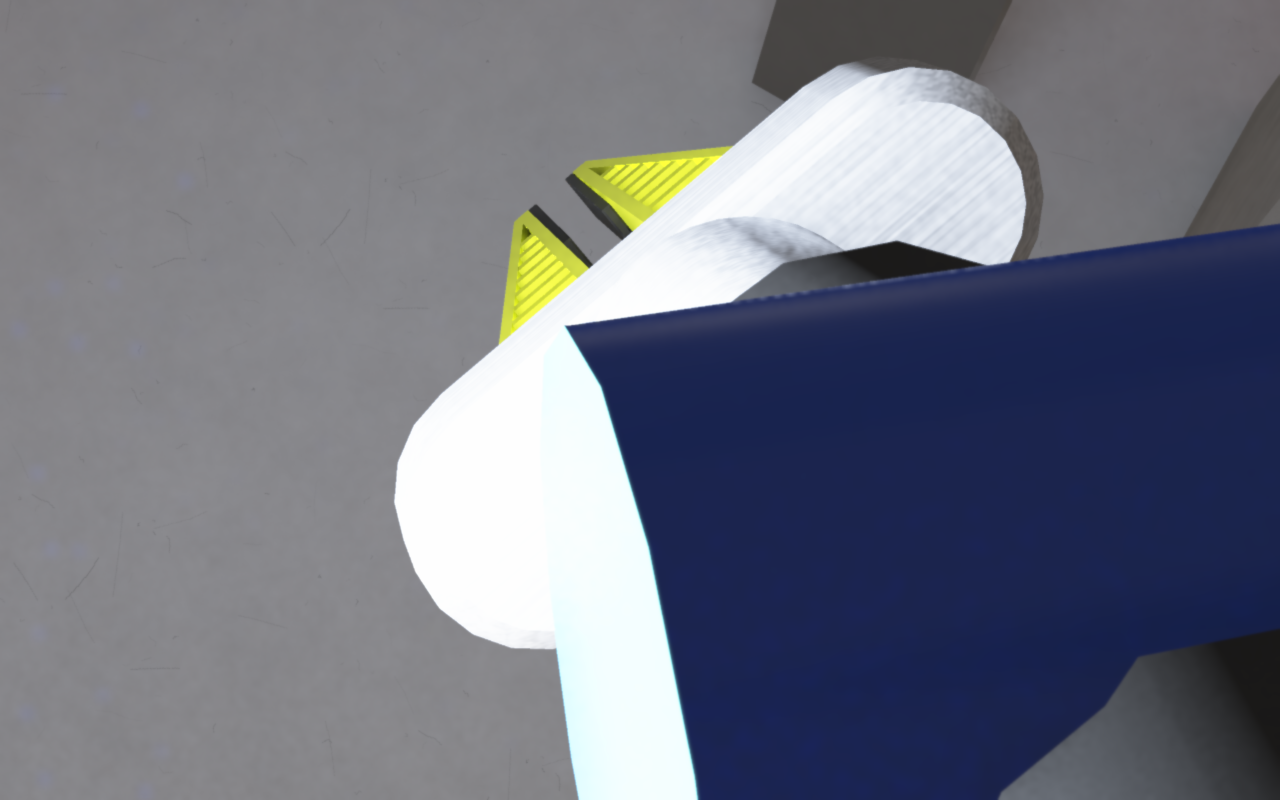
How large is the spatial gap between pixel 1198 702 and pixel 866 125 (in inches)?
7.57

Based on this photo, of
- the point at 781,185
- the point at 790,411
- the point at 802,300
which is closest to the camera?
the point at 790,411

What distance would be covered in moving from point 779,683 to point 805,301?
0.048 metres

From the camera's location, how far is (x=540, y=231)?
0.494 m

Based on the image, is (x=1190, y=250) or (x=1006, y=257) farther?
(x=1006, y=257)

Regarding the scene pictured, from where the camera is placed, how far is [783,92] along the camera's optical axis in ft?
6.476

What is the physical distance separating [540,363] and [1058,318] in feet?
0.545

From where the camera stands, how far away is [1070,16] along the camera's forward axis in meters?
2.046

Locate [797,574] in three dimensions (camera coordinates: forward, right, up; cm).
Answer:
(19.9, 1.3, -1.5)

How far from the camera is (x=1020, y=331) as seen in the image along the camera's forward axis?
0.716ft

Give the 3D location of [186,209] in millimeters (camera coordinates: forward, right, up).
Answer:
(1902, -361, 151)

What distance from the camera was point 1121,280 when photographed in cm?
22.9

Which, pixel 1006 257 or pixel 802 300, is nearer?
pixel 802 300

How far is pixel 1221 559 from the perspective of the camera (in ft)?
0.669

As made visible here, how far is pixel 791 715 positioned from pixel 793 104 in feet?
0.685

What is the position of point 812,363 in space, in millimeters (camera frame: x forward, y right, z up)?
(215, 15, 3)

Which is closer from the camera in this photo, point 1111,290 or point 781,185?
point 1111,290

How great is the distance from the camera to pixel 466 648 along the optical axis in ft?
5.901

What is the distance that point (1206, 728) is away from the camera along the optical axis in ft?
0.634

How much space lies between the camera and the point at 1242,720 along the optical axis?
0.194m

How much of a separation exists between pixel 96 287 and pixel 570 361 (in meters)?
1.696

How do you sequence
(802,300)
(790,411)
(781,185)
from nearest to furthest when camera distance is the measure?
(790,411)
(802,300)
(781,185)

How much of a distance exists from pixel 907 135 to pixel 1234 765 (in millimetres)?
200
